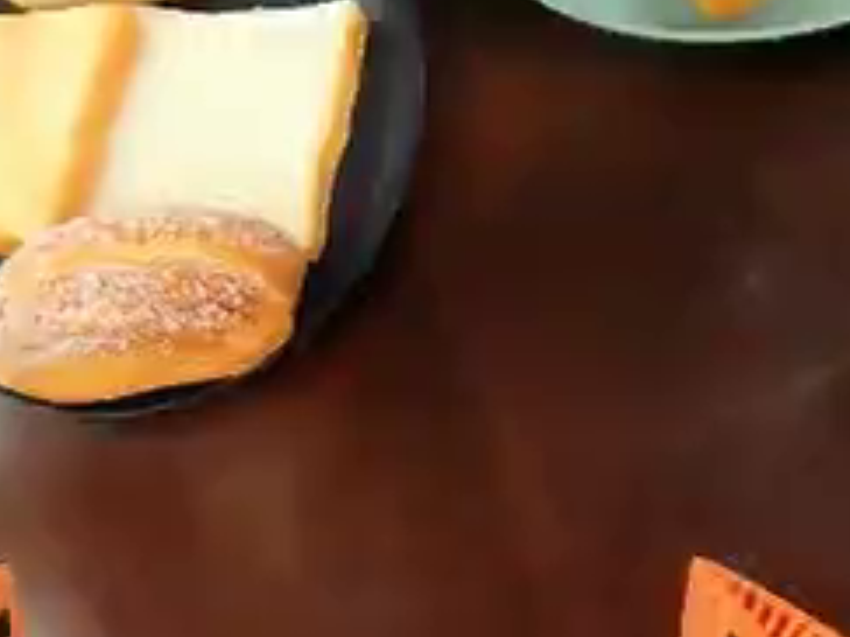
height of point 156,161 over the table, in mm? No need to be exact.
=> around 22 millimeters
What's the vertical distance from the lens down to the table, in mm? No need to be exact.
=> around 307 millimeters
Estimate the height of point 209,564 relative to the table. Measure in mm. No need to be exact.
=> around 0 millimeters
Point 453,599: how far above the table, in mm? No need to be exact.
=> around 0 millimeters
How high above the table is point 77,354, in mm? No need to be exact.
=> around 58 millimeters
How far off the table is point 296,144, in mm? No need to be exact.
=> around 21 millimeters
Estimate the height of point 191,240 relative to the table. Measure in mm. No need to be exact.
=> around 61 millimeters
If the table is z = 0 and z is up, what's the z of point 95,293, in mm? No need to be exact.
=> around 68 millimeters
